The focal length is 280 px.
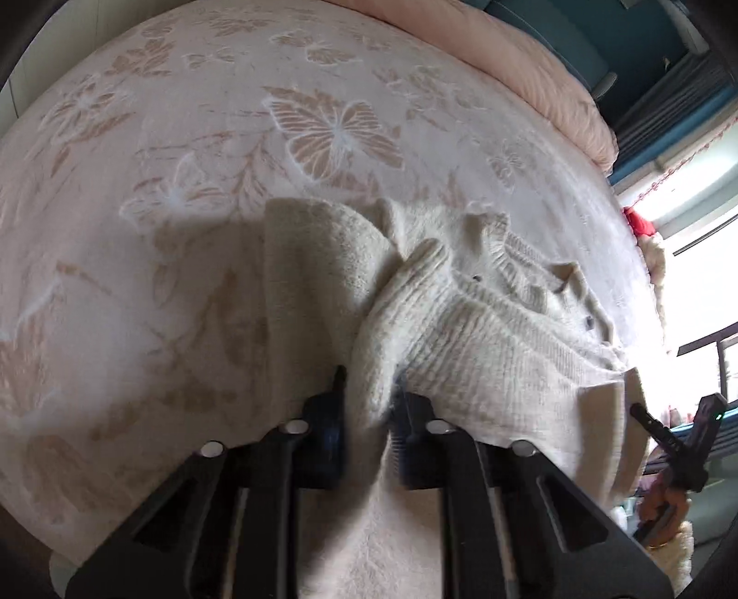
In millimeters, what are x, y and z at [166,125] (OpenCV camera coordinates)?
(-162, -140, 151)

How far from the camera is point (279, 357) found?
0.125 meters

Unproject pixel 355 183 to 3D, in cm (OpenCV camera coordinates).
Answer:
(-1.0, -8.9, 20.3)

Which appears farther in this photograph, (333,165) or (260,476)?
(333,165)

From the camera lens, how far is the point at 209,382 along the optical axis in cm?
11.8

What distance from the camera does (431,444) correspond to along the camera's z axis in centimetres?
7.4

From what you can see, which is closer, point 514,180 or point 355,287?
point 355,287

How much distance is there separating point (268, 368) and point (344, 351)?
0.147ft

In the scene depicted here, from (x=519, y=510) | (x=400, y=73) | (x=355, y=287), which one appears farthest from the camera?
(x=400, y=73)

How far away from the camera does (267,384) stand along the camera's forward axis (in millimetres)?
130

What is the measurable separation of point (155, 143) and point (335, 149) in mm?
149

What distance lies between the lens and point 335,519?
85 mm

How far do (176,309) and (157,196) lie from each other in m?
0.083

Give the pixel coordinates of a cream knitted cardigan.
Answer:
(485, 323)

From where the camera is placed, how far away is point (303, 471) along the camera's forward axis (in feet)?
0.220

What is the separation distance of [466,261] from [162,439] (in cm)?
23.1

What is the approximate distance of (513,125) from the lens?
47.3 cm

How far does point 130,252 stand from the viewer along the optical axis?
0.396 ft

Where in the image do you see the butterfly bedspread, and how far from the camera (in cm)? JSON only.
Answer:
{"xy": [231, 138], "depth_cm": 17.0}
